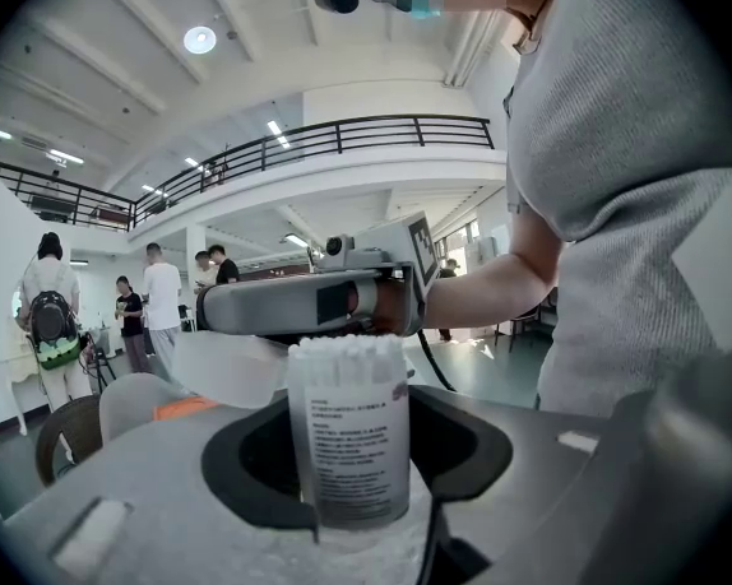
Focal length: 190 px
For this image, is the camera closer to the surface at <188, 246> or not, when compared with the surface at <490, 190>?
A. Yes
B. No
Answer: A. Yes
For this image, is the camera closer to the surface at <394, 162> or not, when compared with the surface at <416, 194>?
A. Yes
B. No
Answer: A. Yes
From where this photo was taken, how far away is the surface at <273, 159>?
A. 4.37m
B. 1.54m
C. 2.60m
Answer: C. 2.60m
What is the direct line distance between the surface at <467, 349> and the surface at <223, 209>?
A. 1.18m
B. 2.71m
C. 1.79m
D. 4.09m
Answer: D. 4.09m
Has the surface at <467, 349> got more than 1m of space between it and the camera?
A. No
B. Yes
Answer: B. Yes
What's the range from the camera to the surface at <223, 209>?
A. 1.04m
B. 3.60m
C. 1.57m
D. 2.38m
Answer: D. 2.38m
